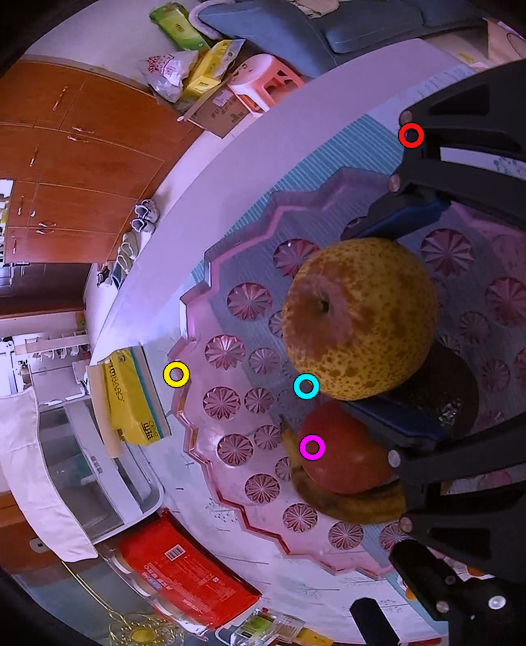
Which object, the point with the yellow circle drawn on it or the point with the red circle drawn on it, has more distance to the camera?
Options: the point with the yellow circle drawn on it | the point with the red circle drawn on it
the point with the yellow circle drawn on it
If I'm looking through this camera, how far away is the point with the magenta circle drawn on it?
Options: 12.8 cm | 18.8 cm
12.8 cm
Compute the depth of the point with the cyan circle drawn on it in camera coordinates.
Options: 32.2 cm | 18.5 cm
18.5 cm
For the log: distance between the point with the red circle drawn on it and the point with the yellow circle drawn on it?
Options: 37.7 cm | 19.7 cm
19.7 cm
